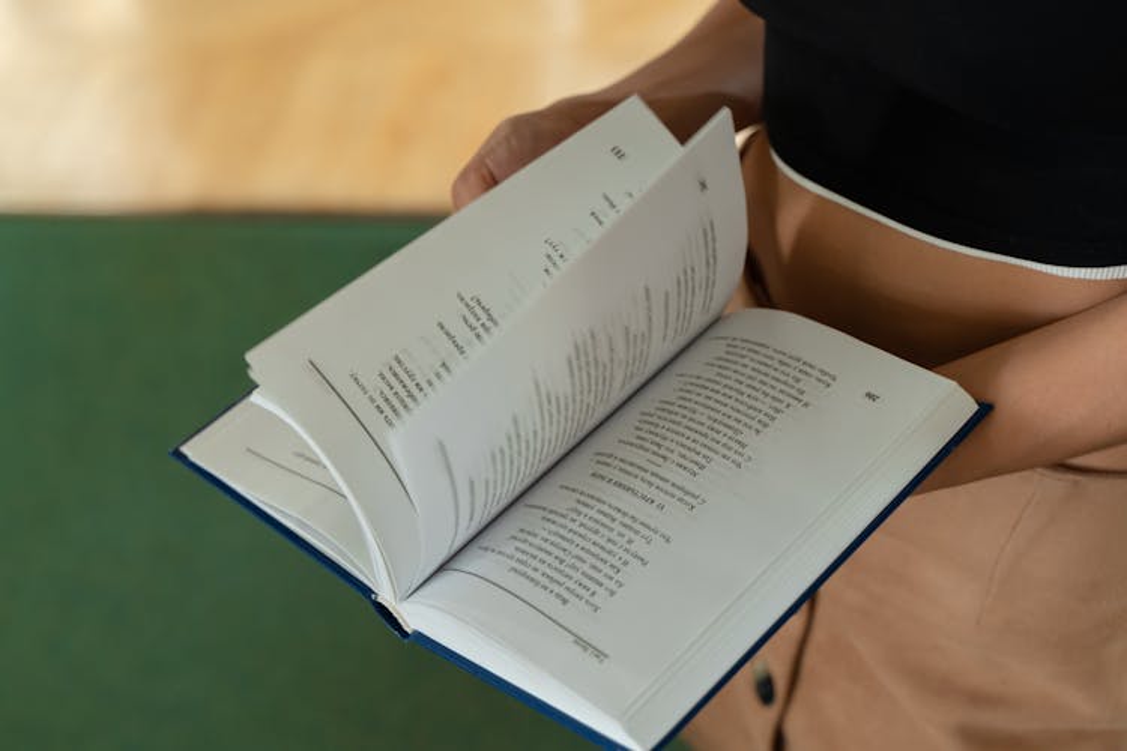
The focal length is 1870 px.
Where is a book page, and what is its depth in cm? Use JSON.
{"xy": [697, 512], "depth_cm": 72.5}
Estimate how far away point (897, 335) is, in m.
0.84
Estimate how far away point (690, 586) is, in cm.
70.2
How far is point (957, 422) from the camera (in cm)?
74.7
